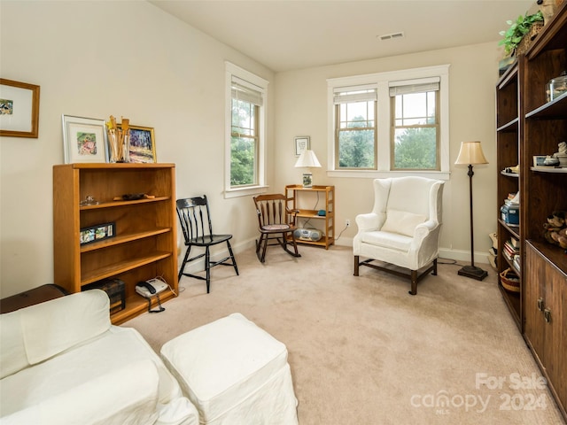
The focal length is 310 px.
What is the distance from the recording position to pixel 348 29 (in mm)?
3406

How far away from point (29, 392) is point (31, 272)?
1.33m

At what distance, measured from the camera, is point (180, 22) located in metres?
3.19

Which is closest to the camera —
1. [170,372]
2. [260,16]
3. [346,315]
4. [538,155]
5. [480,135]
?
[170,372]

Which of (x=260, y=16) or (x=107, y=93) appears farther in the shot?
(x=260, y=16)

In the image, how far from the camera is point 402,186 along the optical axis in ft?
11.6

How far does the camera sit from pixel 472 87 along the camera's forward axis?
378cm

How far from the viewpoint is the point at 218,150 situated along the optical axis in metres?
3.82

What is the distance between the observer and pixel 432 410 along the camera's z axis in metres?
1.53

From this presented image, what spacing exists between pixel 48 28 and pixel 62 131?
27.3 inches

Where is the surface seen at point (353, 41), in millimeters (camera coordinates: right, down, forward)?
(843, -2051, 3709)

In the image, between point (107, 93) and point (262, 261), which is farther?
point (262, 261)

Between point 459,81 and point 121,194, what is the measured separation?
159 inches

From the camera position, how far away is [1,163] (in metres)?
1.92

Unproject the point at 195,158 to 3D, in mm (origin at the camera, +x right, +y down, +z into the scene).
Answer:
(-989, -611, 3477)

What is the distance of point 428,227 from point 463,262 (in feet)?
4.61

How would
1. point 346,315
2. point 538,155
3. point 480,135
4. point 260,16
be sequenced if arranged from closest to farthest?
point 538,155
point 346,315
point 260,16
point 480,135

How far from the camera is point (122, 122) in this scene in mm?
2365

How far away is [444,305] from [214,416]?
2.22m

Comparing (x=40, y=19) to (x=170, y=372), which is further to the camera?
(x=40, y=19)

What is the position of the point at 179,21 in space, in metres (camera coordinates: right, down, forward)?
(-1.07, -1.96, 3.18)

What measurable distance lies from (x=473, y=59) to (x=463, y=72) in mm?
161

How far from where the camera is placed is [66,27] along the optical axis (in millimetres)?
2240
